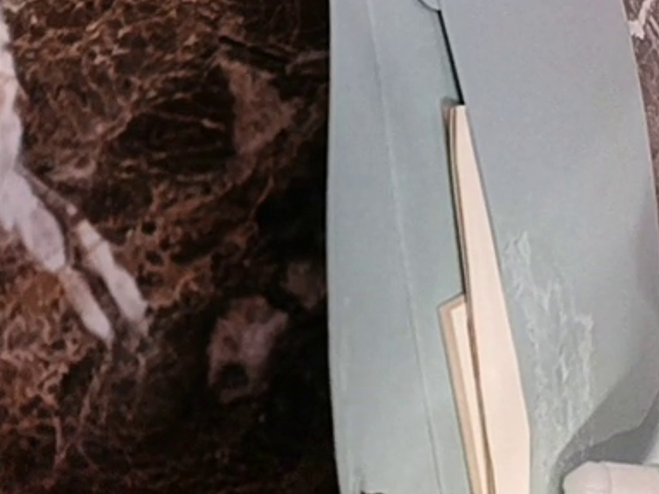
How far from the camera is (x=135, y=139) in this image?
0.256 feet

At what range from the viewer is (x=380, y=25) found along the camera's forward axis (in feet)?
0.341

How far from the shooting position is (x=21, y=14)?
0.067 metres

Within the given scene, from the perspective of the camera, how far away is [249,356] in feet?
0.293

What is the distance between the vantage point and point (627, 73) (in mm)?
164

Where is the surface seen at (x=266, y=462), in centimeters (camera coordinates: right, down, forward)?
(-1.0, 3.4, 9.1)

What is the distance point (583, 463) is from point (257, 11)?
0.141m

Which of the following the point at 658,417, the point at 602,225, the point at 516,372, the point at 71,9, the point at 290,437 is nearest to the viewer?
the point at 71,9

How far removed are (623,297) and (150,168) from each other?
138 mm

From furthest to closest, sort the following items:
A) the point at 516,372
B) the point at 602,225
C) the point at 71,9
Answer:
the point at 602,225
the point at 516,372
the point at 71,9

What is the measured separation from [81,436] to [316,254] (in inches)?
1.81

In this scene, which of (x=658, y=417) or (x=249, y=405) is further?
(x=658, y=417)

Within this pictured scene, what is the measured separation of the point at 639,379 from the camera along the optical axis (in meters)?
0.167

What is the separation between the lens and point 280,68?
0.302 feet

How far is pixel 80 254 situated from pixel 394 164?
0.187ft

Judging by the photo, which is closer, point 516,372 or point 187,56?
point 187,56

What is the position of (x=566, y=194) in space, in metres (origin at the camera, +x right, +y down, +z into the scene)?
(0.059, -0.013, 0.139)

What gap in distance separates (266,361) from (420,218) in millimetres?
40

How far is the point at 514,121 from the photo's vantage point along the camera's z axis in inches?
4.99

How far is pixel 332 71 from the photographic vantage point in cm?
9.8

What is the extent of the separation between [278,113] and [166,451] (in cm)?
5.4

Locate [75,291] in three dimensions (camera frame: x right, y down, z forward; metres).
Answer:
(-0.034, 0.006, 0.074)

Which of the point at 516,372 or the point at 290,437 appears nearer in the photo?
the point at 290,437
